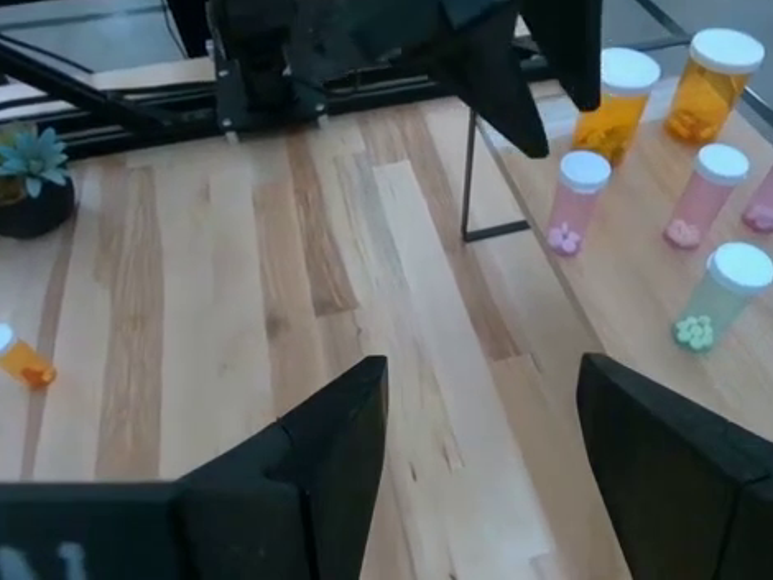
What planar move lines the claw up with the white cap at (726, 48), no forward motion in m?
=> 0.178 meters to the right and 0.080 meters up, then it's aligned.
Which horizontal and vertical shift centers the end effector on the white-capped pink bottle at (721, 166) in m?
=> I'd say 0.140 meters to the right and 0.017 meters up.
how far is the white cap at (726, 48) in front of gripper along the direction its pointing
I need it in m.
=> 0.282 meters ahead.
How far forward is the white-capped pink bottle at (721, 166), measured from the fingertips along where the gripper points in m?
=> Around 0.191 meters forward.
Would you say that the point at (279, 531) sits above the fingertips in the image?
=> No.
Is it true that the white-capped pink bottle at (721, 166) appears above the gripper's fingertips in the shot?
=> Yes.
